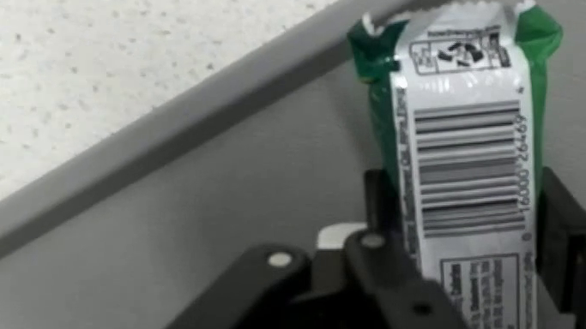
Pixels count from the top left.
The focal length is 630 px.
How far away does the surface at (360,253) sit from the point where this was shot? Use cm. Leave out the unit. 12.4
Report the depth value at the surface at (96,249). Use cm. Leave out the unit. 25.7
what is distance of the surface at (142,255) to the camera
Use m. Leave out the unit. 0.256
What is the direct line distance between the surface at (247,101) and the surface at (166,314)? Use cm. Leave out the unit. 10.2
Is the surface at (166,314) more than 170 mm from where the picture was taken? Yes.
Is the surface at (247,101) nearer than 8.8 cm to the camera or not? No.
